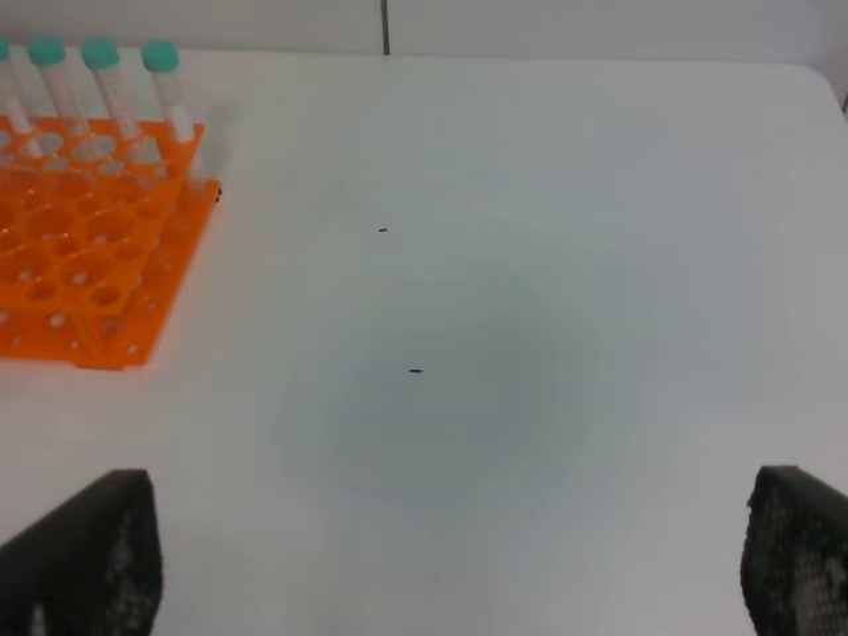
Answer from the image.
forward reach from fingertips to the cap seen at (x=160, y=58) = 0.401 m.
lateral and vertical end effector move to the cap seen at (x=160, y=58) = 0.157 m left, 0.036 m up.
